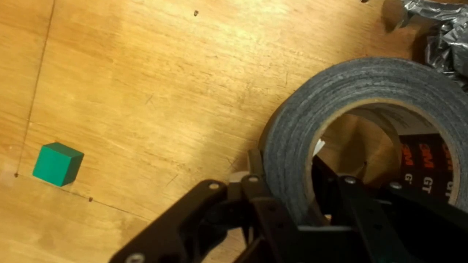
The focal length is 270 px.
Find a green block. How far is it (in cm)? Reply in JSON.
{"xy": [57, 164], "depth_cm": 26.4}
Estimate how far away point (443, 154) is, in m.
0.143
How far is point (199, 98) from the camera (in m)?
0.273
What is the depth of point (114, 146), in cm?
28.1
